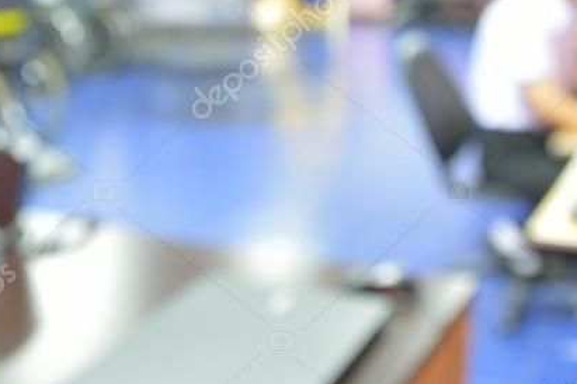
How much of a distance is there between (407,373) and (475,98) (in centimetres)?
251

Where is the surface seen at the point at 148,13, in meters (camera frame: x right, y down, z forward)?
(-1.13, -1.44, 7.37)

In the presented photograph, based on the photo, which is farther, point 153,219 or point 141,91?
point 141,91

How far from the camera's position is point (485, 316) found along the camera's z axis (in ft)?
12.1

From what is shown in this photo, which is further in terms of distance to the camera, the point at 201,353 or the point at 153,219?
the point at 153,219

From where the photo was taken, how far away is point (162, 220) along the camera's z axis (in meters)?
4.70

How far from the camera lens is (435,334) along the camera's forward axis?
1.55 m

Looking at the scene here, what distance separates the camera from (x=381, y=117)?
687cm

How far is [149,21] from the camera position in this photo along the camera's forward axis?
7.34 meters

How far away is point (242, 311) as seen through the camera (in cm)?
148

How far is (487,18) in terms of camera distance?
3685 mm

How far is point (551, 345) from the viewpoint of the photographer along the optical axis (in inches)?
136

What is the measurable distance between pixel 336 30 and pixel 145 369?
9810 millimetres

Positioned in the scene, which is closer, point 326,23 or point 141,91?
point 141,91

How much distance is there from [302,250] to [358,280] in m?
2.66

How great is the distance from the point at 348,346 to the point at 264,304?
191 mm

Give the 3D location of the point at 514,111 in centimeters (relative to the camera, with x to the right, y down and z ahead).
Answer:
(85, -31, 360)

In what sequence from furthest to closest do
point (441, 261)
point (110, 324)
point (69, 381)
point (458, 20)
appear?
point (458, 20) → point (441, 261) → point (110, 324) → point (69, 381)

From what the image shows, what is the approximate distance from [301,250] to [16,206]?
8.32 feet

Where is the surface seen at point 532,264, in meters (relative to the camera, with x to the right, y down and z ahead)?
(0.93, 0.27, 3.73)

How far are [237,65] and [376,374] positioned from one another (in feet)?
20.2

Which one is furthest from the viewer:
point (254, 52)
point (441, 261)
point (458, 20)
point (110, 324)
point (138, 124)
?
point (458, 20)

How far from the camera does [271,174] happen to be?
5.51 m
